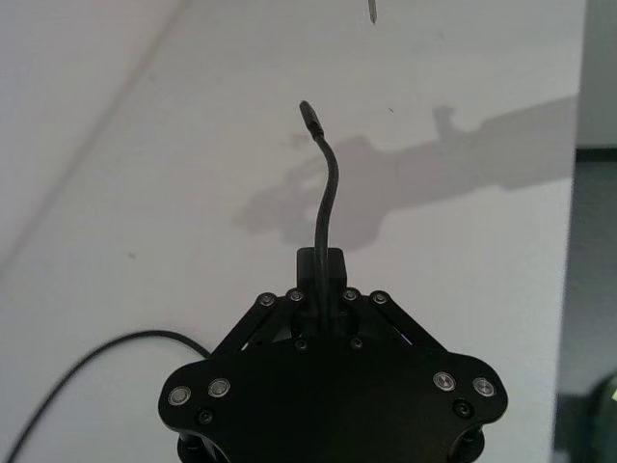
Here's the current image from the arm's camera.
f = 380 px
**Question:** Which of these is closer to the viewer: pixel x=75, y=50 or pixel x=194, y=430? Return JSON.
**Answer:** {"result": "pixel x=194, y=430"}

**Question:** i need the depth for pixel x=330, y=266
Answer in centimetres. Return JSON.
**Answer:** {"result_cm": 15.9}

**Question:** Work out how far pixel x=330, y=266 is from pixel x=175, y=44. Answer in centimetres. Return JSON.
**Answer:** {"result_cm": 52.7}

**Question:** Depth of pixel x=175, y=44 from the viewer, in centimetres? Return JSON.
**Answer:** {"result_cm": 54.9}

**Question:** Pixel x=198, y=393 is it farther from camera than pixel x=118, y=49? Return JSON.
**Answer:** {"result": false}

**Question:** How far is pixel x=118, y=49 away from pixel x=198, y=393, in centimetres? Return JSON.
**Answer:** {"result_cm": 57.8}

